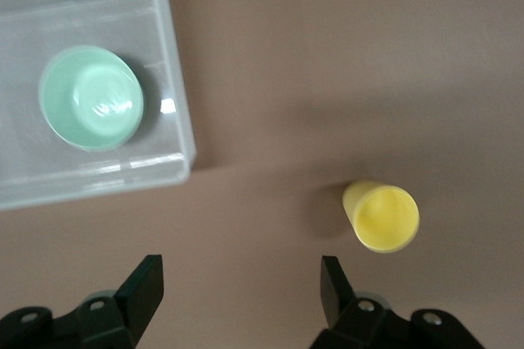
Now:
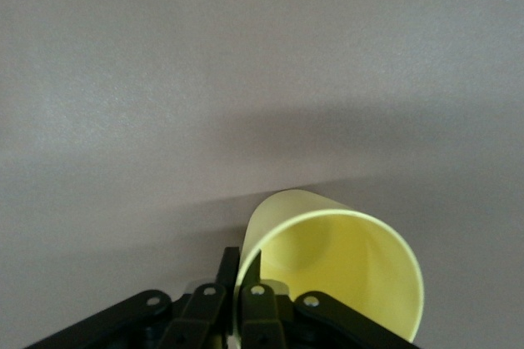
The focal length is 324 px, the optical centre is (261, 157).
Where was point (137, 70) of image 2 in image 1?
[296, 132]
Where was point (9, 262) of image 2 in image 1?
[238, 215]
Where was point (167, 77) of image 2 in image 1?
[308, 135]
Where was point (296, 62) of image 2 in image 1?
[363, 127]
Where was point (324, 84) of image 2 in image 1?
[376, 136]
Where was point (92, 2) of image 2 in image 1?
[278, 105]
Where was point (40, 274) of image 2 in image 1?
[251, 220]
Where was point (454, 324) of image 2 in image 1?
[436, 246]
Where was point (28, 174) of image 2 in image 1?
[248, 177]
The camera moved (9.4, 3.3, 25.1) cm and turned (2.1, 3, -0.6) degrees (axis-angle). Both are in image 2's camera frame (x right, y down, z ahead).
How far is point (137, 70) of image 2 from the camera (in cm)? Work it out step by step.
In image 1: (296, 132)
Lens distortion: small
Corrected for the turn = (296, 132) rotated by (-2.1, -3, 0.6) degrees = (279, 144)
Disparity in x = 279 - 137 = 142 px
Pixels from centre = 279 - 261 = 18 px
Depth = (focal length * move right - pixels from centre * move ahead) / disparity = (324 * 9.4 - 18 * 25.1) / 142 = (3045.6 - 451.8) / 142 = 2593.8 / 142 = 18.3 cm
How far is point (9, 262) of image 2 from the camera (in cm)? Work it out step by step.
In image 1: (238, 215)
Lens distortion: small
Corrected for the turn = (238, 215) rotated by (-2.1, -3, 0.6) degrees = (220, 227)
Disparity in x = 220 - 9 = 211 px
Pixels from centre = 220 - 261 = -41 px
Depth = (focal length * move right - pixels from centre * move ahead) / disparity = (324 * 9.4 - (-41) * 25.1) / 211 = (3045.6 - (-1029.1)) / 211 = 4074.7 / 211 = 19.3 cm
